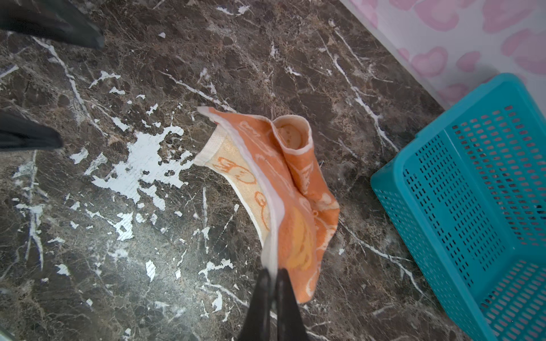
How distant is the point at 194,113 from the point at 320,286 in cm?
33.1

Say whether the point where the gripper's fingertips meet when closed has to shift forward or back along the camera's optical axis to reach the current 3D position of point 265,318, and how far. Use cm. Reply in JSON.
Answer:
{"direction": "back", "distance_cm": 3.0}

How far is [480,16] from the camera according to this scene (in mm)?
292

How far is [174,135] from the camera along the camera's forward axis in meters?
0.30

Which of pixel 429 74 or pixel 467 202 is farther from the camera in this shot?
pixel 429 74

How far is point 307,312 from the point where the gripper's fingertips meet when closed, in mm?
271

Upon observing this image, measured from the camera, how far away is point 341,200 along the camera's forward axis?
1.086 feet

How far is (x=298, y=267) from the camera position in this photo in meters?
0.12

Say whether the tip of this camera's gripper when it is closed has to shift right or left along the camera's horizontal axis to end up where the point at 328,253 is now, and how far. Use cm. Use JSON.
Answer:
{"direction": "right", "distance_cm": 9.5}

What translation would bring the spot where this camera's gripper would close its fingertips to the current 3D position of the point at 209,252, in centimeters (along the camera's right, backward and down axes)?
(-9.4, -19.5, 6.6)

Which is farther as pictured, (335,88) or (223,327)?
(335,88)

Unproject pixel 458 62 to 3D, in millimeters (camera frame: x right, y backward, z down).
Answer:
(341, -348, -184)

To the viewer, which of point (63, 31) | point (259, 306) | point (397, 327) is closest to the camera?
point (259, 306)

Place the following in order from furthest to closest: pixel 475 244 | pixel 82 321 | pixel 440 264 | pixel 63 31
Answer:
pixel 475 244, pixel 82 321, pixel 440 264, pixel 63 31

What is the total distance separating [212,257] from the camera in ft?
0.95

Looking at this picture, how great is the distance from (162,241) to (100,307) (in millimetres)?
110

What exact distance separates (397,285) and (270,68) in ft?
1.38

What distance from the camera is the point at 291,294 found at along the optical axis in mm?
74

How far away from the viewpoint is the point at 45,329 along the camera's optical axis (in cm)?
25.0

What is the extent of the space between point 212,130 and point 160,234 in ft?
0.54

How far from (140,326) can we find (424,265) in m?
0.44

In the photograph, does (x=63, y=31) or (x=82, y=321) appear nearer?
(x=63, y=31)

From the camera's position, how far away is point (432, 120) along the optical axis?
375mm

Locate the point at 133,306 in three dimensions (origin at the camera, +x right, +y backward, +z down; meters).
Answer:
(-0.194, -0.268, 0.179)

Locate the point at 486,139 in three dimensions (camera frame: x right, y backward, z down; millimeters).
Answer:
(374, -331, -50)

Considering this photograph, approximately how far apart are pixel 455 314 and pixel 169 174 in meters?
0.49

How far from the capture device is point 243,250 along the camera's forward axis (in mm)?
298
